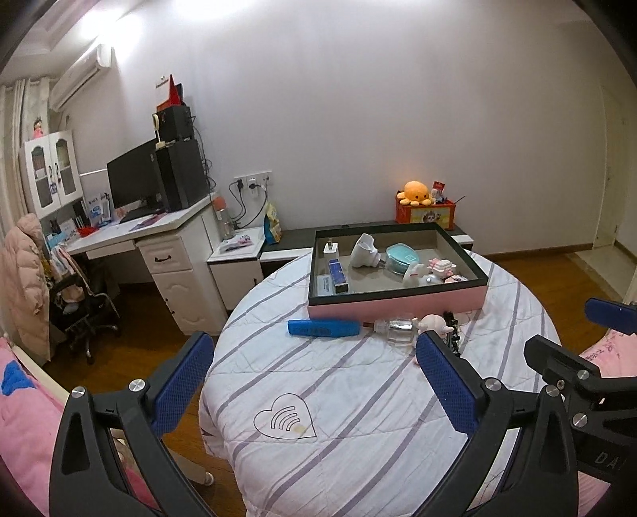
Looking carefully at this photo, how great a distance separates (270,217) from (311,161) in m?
0.407

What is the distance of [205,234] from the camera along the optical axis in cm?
127.8

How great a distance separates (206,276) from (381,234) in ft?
3.397

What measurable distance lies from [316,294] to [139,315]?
1890 millimetres

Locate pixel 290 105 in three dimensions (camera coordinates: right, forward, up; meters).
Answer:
(-0.123, 1.189, 0.892)

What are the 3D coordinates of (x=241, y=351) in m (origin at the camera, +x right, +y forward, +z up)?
(-0.102, 0.327, -0.130)

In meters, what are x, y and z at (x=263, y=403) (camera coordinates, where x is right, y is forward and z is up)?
(-0.058, 0.251, -0.167)

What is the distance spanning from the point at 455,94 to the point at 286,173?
1.207m

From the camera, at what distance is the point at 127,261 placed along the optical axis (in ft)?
5.913

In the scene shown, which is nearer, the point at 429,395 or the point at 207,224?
the point at 429,395

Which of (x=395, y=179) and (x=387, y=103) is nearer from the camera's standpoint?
(x=387, y=103)

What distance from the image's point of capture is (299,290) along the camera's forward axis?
0.447 m

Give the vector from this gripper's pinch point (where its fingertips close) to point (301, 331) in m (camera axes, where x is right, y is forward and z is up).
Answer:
(-0.016, 0.215, -0.066)

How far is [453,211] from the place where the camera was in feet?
4.049

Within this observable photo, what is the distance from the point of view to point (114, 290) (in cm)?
182.5

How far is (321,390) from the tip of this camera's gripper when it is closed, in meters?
0.175

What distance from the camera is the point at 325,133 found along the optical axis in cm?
126.8

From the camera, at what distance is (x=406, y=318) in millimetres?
333

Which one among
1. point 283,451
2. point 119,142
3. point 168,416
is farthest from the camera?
point 119,142

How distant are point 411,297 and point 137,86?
2041 millimetres

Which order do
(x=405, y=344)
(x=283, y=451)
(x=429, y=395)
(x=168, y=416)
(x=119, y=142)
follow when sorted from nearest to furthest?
(x=168, y=416) < (x=283, y=451) < (x=429, y=395) < (x=405, y=344) < (x=119, y=142)

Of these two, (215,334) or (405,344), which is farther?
(215,334)

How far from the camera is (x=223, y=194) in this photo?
57.41 inches

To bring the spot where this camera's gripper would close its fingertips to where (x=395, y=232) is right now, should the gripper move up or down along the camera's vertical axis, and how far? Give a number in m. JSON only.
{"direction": "up", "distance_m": 0.099}

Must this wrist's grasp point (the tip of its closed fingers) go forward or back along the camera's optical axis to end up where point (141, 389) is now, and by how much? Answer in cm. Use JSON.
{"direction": "back", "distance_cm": 7.1}

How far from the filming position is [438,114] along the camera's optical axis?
1146 millimetres

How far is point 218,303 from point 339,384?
1.240 m
